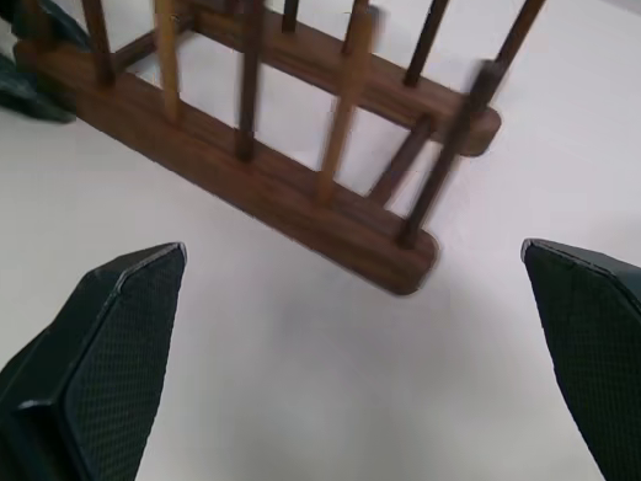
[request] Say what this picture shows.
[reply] A wooden rack with upright pegs sits on a white surface, with two dark gripper fingers in the foreground.
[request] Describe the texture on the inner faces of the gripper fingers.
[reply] They have a fine, grid-like texture.
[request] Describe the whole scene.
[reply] A brown wooden rack with two rows of upright pegs, some lighter in color than others, stands on a plain white surface. Two dark gripper fingers reach in from the lower left and the right, and a dark object is partly visible at the upper left edge.
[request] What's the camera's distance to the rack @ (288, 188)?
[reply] 198 mm
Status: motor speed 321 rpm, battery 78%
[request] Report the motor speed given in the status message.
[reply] The motor speed is 321 rpm.
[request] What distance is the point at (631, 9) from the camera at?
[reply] 401 mm
